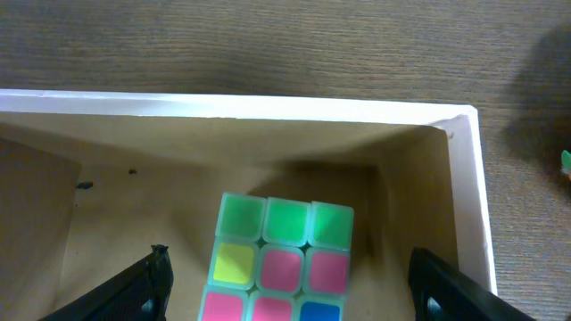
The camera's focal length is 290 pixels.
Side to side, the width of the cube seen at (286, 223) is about two centimetres.
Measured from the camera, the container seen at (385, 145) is twelve centimetres away.
